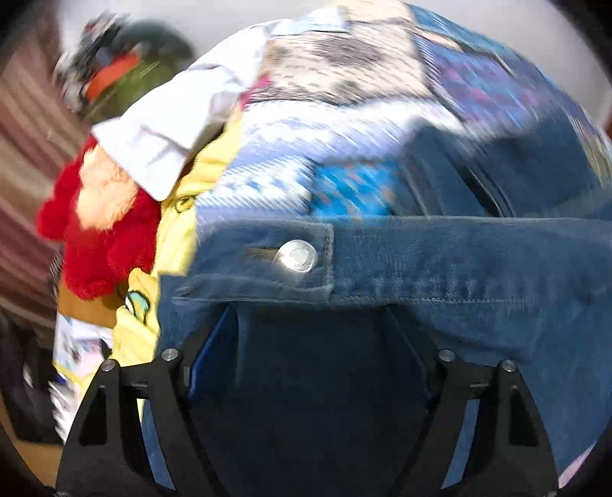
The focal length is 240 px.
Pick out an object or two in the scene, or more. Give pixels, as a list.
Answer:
- red toy (100, 245)
- shiny metal button (297, 256)

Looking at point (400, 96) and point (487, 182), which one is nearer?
point (487, 182)

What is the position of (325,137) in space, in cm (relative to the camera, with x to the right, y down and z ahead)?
(1.7, -9.6, 19.1)

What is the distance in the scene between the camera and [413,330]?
8.5 cm

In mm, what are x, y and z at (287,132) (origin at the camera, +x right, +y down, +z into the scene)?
(-18, -107, 203)

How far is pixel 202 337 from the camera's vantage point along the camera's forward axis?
0.267ft

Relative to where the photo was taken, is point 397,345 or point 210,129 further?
point 210,129

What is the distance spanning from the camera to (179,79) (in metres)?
0.297

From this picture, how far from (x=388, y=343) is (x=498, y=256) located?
79 mm

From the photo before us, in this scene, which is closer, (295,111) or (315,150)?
(315,150)

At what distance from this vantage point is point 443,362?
2.49 inches

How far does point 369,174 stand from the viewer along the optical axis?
161mm

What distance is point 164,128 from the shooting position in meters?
0.250

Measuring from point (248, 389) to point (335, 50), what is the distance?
0.392 m

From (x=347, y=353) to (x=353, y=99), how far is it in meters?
0.253

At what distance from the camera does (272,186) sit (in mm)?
163

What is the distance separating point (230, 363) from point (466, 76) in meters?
0.442

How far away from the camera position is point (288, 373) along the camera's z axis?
0.095 m
